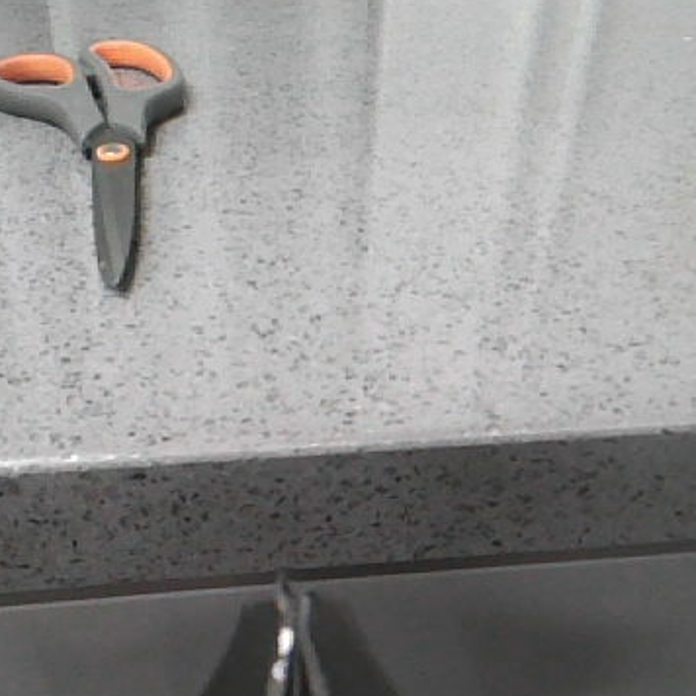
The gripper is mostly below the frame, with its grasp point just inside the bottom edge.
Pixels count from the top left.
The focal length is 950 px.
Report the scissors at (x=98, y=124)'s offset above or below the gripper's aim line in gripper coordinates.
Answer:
4.5 cm up
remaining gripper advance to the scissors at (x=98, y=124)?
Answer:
26.4 cm
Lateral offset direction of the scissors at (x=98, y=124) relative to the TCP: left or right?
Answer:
left
